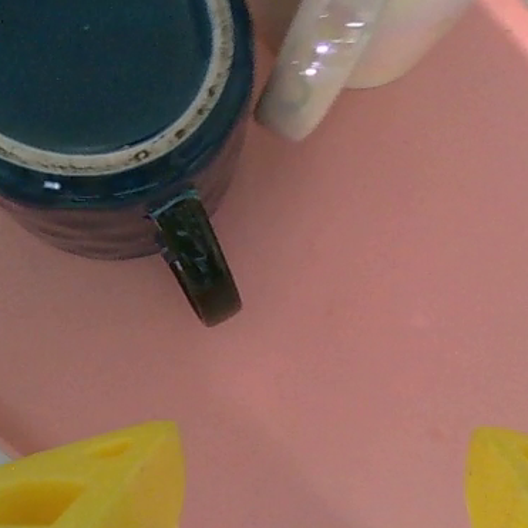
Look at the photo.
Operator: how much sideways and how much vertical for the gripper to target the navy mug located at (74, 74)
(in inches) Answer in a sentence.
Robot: Move 2.3 inches to the left and 2.0 inches up to align with the navy mug located at (74, 74).
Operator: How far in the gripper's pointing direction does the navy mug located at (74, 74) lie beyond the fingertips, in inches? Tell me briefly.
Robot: 2.5 inches from the fingertips.
